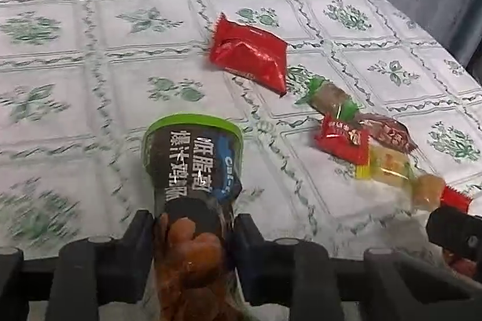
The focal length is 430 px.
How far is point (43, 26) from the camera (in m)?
0.334
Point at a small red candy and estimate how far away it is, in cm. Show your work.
Location: (250, 52)
Edge pixels: (214, 36), (286, 68)
Size in the image = √((286 − 214)² + (68 − 36)²) = 79 px
Physical size ≈ 5.7 cm
Depth = focal length × physical size ÷ size in the image = 430 × 5.7 ÷ 79 = 31.0 cm
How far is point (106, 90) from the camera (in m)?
0.290
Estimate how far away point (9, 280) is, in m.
0.081
